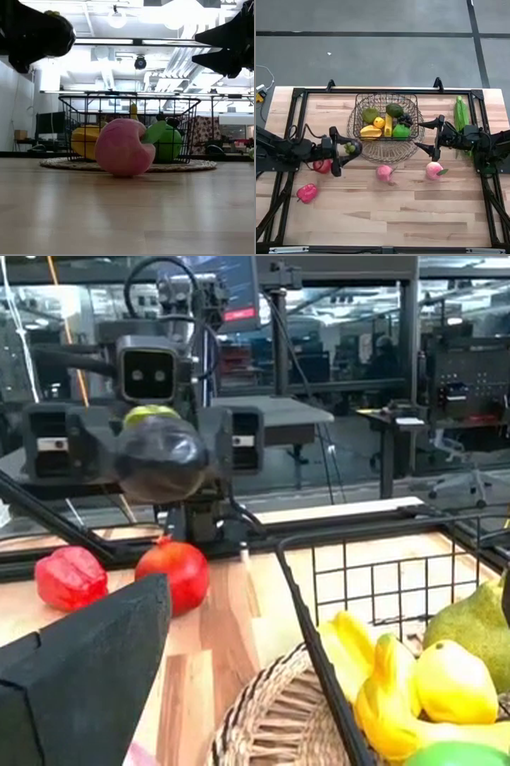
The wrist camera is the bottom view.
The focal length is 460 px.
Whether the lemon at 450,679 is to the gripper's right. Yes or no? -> Yes.
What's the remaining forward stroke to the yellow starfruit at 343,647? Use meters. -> 0.188m.
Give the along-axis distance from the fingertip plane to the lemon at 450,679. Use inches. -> About 5.6in.
